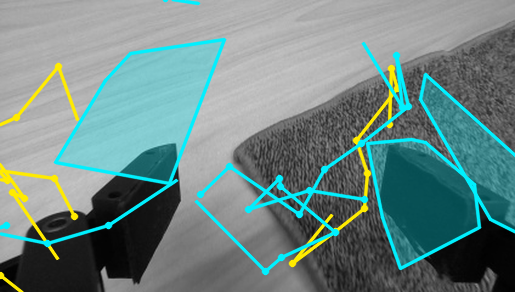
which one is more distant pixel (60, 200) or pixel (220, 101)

Pixel (220, 101), it's more distant.

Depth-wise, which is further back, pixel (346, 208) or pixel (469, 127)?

Pixel (469, 127) is further away.

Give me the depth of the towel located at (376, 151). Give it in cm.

That's 14.6cm.

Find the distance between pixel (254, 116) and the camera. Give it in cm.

Close to 14.5cm.

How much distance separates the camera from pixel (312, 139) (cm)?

About 14.4cm from the camera.

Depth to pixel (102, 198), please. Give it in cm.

The camera is 6.1cm from pixel (102, 198).

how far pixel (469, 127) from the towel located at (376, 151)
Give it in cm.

Approximately 6.9cm.

